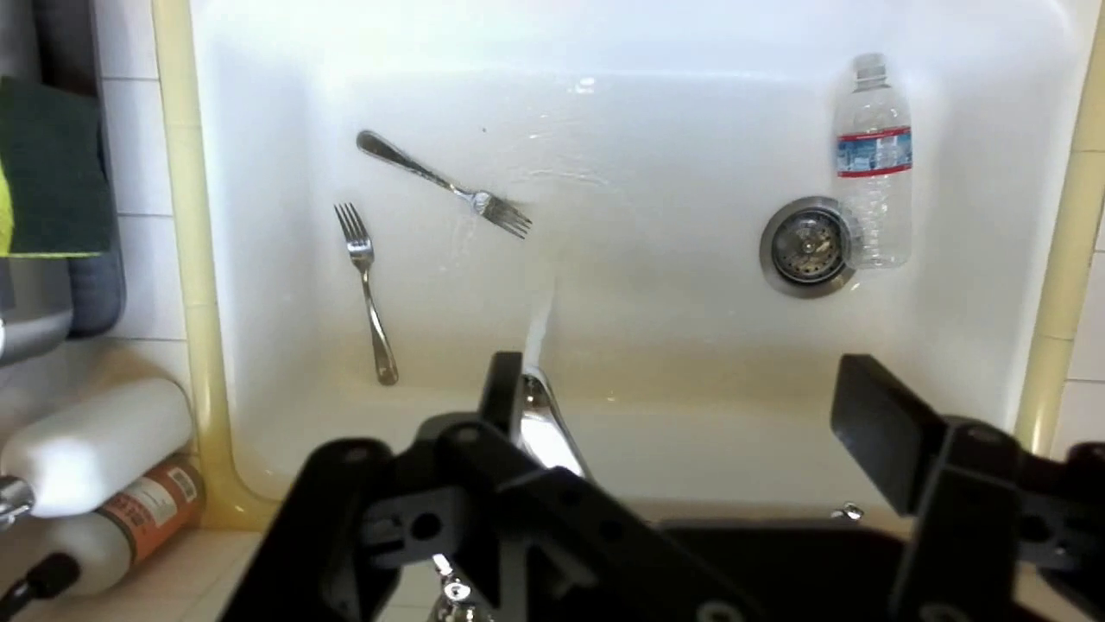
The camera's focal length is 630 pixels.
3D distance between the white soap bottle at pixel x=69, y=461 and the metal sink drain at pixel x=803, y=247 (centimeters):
68
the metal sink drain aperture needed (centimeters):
9
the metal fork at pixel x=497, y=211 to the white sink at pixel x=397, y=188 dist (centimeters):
11
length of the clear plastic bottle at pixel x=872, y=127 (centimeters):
21
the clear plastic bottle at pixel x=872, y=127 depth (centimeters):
61
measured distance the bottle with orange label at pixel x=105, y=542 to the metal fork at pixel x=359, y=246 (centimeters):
36
